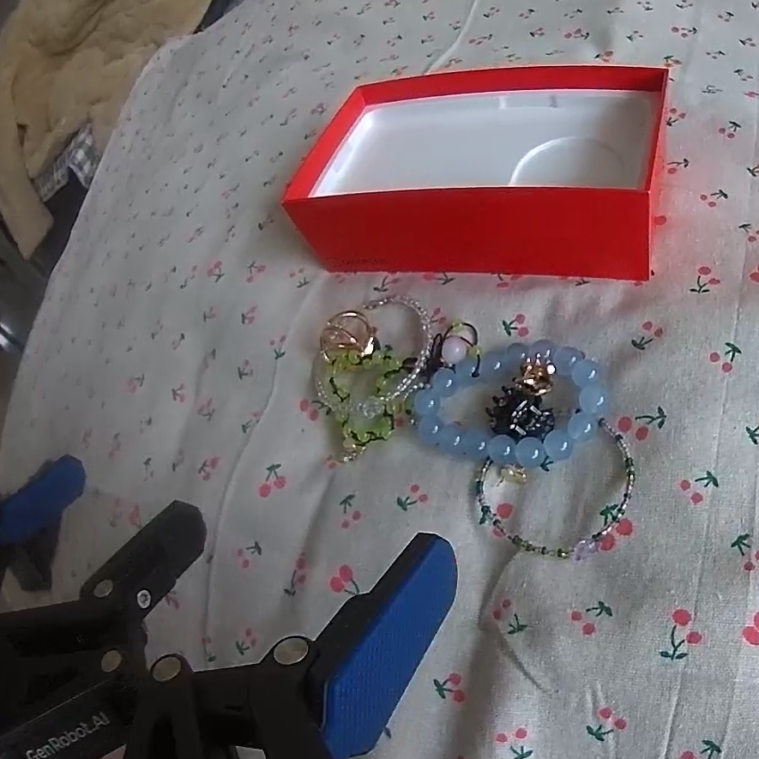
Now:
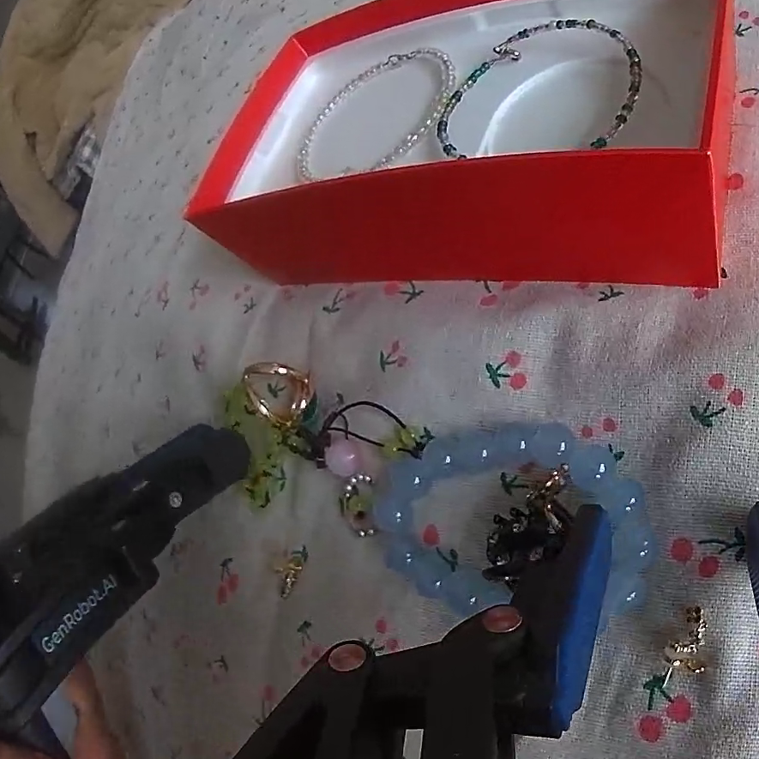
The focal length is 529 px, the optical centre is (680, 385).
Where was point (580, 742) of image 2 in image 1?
[558, 553]
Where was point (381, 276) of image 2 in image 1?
[422, 266]
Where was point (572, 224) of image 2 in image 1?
[567, 232]
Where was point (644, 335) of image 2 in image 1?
[604, 302]
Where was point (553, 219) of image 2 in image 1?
[556, 228]
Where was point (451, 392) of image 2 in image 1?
[476, 336]
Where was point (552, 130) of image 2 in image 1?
[553, 179]
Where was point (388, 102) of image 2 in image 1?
[437, 149]
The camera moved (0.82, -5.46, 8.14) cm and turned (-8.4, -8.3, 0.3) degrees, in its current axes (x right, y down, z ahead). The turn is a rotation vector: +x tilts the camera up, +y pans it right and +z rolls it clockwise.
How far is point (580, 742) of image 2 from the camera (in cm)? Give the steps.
Match in image 1: (558, 553)
Lens distortion: too large to triangulate
Depth by eye ≈ 10.7 cm
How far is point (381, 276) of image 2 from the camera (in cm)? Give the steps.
Match in image 1: (422, 266)
Lens distortion: too large to triangulate
Depth by eye ≈ 15.2 cm
